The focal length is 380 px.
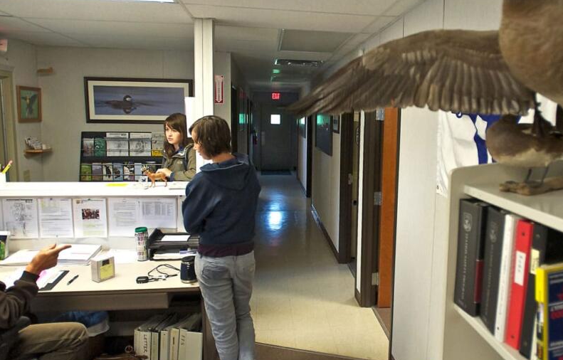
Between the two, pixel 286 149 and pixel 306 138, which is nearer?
pixel 306 138

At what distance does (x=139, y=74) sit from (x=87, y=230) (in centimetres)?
210

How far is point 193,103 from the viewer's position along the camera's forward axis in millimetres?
2783

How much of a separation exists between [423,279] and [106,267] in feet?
5.96

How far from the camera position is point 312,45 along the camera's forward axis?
12.0 feet

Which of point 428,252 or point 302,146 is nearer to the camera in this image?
point 428,252

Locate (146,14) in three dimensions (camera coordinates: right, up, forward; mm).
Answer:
(-909, 1141, 2628)

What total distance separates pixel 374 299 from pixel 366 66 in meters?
3.01

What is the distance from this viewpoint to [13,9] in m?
2.67

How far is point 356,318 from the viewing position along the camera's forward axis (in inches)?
127

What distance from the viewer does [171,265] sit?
260cm

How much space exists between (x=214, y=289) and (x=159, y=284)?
347 millimetres

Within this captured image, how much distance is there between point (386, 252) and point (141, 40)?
3019mm

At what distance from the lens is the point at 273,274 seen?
4.10 m

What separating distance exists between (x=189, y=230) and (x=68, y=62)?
120 inches

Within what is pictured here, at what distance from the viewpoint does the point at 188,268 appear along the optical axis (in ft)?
7.71

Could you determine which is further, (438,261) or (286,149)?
(286,149)

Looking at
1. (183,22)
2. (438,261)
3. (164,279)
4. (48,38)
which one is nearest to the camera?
(438,261)

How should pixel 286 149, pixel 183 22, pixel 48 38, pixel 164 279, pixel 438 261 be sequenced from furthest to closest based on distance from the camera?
pixel 286 149 → pixel 48 38 → pixel 183 22 → pixel 164 279 → pixel 438 261

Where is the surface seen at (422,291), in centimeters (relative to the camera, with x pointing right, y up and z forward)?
(80, -62, 208)

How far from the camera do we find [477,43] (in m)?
0.72

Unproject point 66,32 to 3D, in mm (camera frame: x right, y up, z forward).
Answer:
(-1833, 1295, 3434)

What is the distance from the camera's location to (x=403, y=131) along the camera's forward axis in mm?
2373
